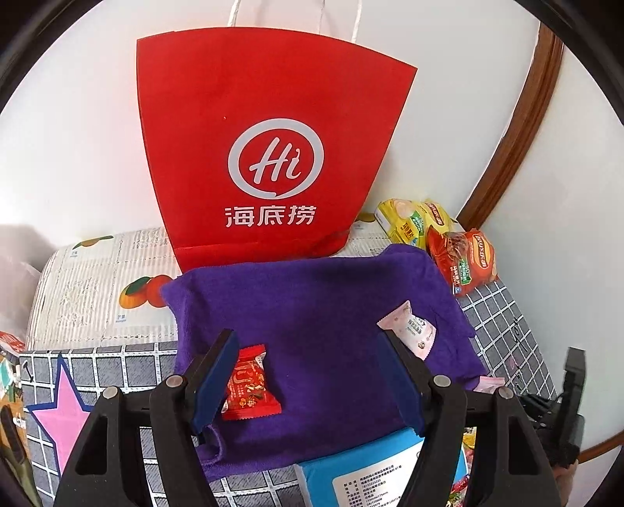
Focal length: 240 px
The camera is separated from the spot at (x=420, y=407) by 6.4 cm.
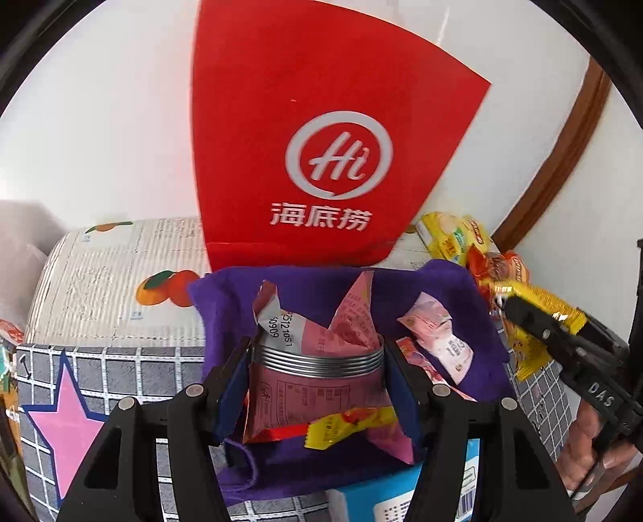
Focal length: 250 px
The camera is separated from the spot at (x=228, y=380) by 7.8 cm.
